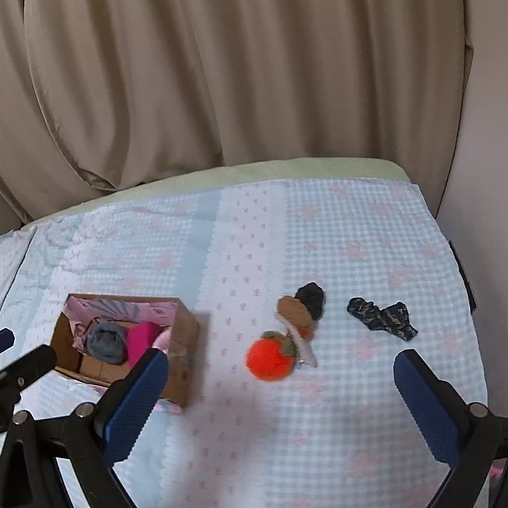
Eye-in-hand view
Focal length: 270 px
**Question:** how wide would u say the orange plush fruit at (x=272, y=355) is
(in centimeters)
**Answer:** 8.1 cm.

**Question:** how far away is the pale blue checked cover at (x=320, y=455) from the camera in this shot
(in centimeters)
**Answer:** 33.7 cm.

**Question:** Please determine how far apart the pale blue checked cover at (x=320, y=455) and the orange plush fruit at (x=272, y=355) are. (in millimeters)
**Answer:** 180 mm.

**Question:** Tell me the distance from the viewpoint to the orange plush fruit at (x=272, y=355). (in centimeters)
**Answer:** 39.8 cm.

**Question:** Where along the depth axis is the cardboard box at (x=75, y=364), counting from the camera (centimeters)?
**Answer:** 45.1 cm.

